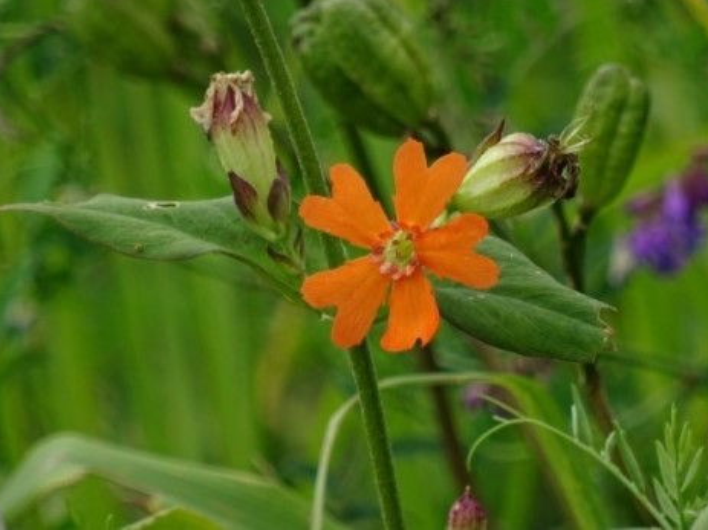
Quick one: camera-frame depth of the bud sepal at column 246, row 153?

53.7 centimeters.

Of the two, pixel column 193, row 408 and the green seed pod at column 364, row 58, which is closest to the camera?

The green seed pod at column 364, row 58.

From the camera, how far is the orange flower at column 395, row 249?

51.8 centimeters.

